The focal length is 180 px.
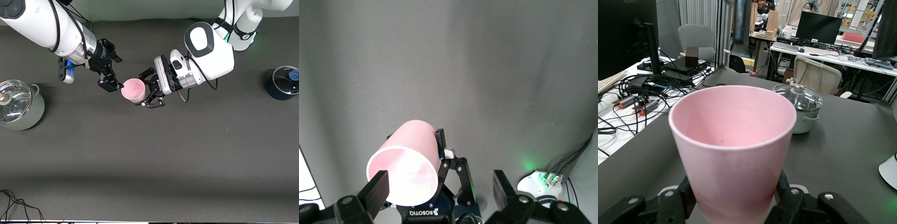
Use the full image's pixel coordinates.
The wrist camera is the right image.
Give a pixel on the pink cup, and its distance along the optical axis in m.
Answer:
[734,149], 0.076 m

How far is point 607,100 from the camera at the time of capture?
0.827 metres

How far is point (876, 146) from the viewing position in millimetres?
824

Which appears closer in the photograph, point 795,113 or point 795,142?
point 795,113

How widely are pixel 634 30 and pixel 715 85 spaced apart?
0.474 metres

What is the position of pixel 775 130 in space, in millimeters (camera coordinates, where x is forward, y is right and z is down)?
(125, 19, 12)

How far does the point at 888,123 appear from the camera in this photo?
1007 millimetres

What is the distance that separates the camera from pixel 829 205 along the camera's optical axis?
98 millimetres

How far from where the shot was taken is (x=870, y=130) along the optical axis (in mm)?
924

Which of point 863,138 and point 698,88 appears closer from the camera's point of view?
point 863,138

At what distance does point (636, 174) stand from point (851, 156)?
79.4cm

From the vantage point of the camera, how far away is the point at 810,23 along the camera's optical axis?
230.0cm

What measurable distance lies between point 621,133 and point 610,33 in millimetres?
392

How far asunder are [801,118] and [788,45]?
1867 mm

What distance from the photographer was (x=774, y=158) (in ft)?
0.297

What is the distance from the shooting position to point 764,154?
0.083 metres

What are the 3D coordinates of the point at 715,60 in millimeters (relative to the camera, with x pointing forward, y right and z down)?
(1306, -238, -384)

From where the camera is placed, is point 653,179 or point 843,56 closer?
point 653,179
